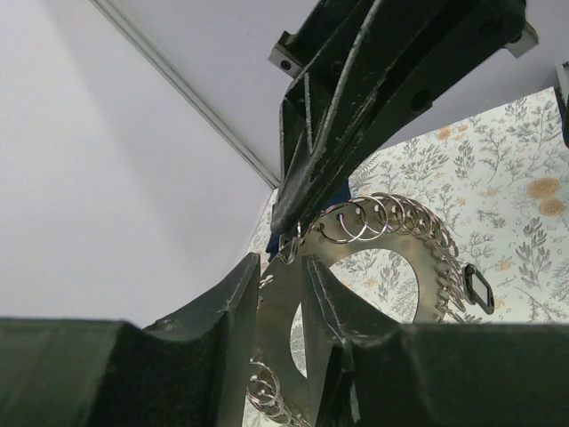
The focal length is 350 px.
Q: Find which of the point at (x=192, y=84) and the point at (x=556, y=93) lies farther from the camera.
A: the point at (x=192, y=84)
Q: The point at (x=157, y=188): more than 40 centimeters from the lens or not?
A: yes
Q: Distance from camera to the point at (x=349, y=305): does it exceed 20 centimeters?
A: no
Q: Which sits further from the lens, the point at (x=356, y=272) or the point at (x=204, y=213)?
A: the point at (x=204, y=213)
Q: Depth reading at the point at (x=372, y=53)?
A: 12.7 centimeters
